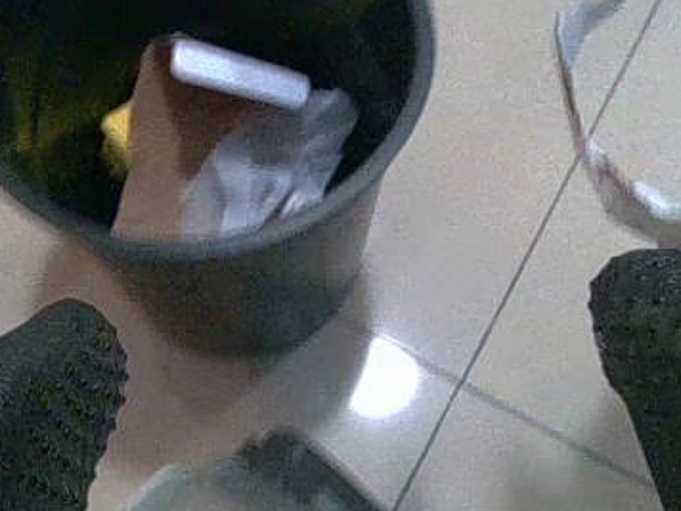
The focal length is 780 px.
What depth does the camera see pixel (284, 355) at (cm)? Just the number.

60.1

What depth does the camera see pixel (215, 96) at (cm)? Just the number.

52.1

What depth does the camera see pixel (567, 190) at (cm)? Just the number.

65.4

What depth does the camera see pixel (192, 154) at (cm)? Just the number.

53.2

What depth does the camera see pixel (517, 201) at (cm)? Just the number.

65.1

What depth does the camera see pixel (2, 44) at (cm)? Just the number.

43.1

